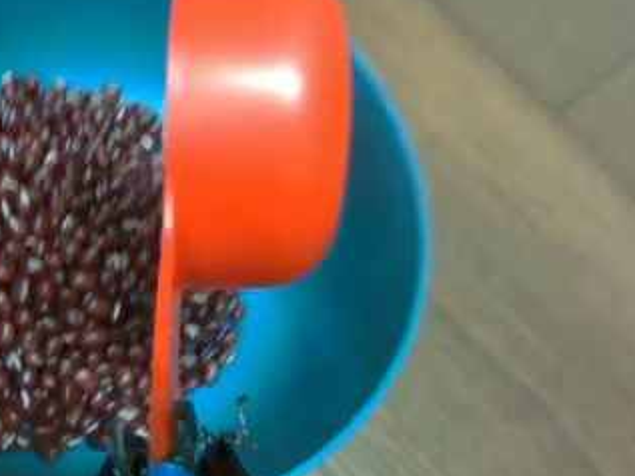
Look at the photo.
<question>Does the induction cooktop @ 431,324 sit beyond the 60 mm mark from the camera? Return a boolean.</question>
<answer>not found</answer>
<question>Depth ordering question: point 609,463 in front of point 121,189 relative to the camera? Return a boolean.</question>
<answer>false</answer>
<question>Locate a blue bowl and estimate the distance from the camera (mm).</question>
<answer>375,317, 176 mm</answer>
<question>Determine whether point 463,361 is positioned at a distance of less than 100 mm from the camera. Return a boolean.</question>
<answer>false</answer>
